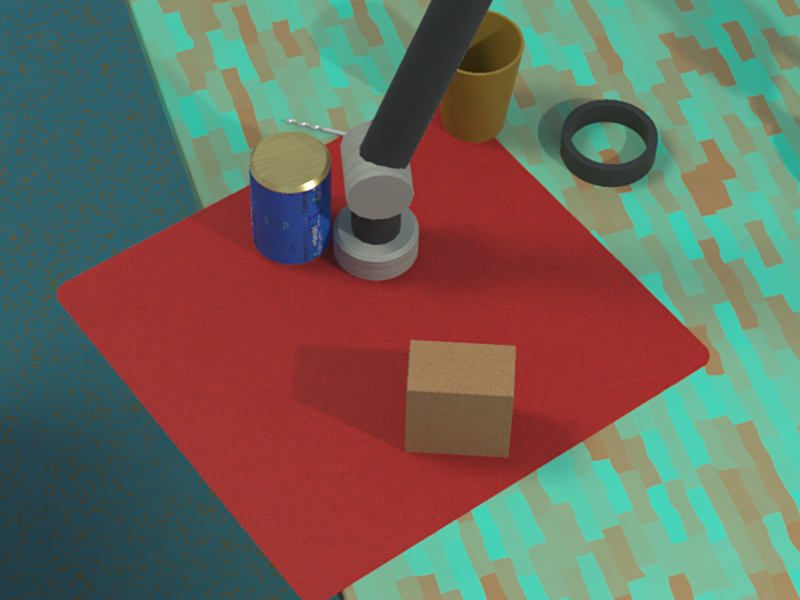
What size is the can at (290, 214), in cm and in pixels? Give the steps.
True size: about 12.5 cm
Edges: (288, 131), (292, 264)
Apparent size = sqrt((292 - 288)^2 + (264 - 131)^2) = 133 px
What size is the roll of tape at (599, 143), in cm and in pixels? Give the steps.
True size: about 9.2 cm
Edges: (561, 143), (657, 143)
Apparent size = 657 - 561 = 96 px
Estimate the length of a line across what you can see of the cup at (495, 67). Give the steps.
True size: about 12.6 cm
Edges: (458, 139), (517, 26)
Apparent size = sqrt((517 - 458)^2 + (139 - 26)^2) = 127 px
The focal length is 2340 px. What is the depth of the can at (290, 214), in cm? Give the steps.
Distance from the camera = focal length * true size / apparent size = 2340 * 12.5 / 133 = 219.9 cm
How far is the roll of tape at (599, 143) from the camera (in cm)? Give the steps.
Distance from the camera = focal length * true size / apparent size = 2340 * 9.2 / 96 = 224.2 cm
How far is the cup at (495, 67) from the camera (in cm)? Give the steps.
Distance from the camera = focal length * true size / apparent size = 2340 * 12.6 / 127 = 232.2 cm
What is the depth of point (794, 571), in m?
1.972
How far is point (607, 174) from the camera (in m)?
2.220
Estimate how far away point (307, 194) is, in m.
2.091
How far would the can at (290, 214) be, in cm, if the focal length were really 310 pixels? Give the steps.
Distance from the camera = focal length * true size / apparent size = 310 * 12.5 / 133 = 29.1 cm
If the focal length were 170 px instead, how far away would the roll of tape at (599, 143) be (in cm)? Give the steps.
Distance from the camera = focal length * true size / apparent size = 170 * 9.2 / 96 = 16.3 cm
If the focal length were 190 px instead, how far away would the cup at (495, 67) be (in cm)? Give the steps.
Distance from the camera = focal length * true size / apparent size = 190 * 12.6 / 127 = 18.9 cm
